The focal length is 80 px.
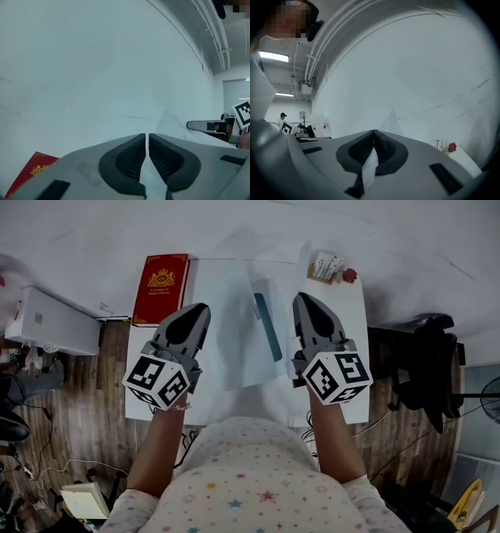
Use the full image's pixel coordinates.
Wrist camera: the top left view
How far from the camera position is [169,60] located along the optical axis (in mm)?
577

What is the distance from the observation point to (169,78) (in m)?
0.570

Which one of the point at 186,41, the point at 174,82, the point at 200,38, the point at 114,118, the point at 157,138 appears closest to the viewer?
the point at 157,138

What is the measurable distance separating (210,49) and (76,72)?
10.188 ft

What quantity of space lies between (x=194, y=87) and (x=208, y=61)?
170.7 centimetres

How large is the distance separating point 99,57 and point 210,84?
7.987ft

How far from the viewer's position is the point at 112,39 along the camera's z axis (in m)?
0.385

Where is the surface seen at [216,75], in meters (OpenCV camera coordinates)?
(2.753, -0.711, 1.433)

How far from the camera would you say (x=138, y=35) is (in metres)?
0.446

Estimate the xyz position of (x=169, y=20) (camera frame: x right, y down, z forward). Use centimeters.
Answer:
(47.3, -94.1, 59.7)

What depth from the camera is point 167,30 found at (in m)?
0.579

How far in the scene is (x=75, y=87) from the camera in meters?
0.335

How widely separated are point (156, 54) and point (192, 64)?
0.723m

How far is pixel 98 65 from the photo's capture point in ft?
1.209

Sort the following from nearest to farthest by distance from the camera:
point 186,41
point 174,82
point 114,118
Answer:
point 114,118
point 174,82
point 186,41

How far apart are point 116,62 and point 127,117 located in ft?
0.959

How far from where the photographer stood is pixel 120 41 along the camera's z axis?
0.402 meters

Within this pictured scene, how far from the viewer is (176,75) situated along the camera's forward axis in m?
0.611

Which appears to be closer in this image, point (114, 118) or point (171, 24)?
point (114, 118)

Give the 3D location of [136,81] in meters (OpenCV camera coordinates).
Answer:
(0.065, -0.109, 0.450)

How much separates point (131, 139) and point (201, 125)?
0.197 meters

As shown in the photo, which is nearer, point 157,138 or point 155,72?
point 157,138

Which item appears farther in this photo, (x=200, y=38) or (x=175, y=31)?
(x=200, y=38)
